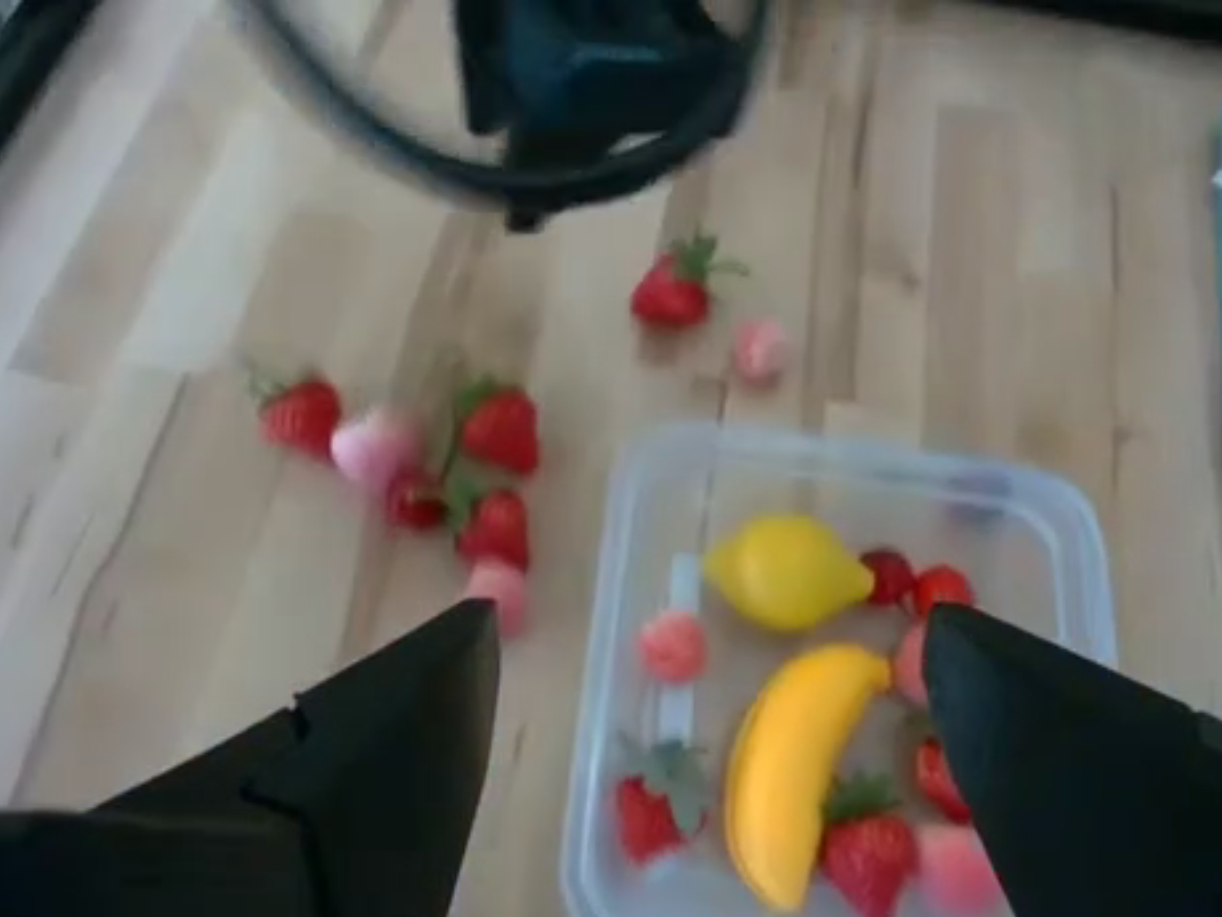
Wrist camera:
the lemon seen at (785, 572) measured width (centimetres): 5
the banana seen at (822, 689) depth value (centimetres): 30
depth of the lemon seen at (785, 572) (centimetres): 31
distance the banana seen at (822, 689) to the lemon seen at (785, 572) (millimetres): 43
